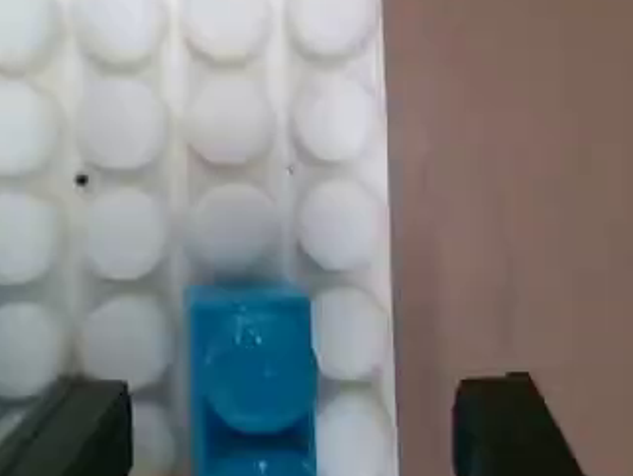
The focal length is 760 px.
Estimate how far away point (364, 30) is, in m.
0.224
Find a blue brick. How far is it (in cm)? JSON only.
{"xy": [252, 441], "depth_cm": 18.2}
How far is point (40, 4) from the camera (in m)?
0.218
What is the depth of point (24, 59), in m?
0.219
